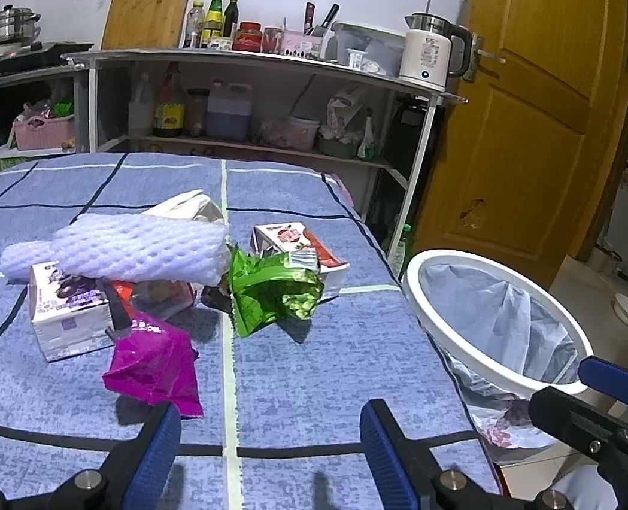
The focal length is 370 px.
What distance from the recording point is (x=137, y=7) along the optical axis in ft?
3.237

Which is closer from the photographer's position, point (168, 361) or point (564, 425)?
point (564, 425)

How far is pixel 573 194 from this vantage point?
1262mm

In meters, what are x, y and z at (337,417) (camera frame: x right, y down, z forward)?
(0.015, 0.090, 0.191)

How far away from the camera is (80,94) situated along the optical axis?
804 mm

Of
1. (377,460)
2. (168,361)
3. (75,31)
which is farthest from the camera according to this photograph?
(75,31)

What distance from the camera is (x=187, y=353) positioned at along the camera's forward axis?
170 millimetres

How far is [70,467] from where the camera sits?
4.83 inches

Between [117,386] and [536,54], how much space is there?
4.706 feet

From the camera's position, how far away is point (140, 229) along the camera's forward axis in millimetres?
190

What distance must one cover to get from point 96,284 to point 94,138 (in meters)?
0.929

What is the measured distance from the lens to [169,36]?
106.1 centimetres

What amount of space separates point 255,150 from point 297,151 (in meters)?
0.147

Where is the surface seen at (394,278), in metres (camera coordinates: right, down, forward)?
(0.075, 0.021, 0.337)

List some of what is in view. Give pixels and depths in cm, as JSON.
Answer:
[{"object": "purple wrapper", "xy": [154, 370], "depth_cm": 14.9}]

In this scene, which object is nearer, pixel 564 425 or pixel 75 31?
pixel 564 425

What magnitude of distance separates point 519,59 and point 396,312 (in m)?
1.193

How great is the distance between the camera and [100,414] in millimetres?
153
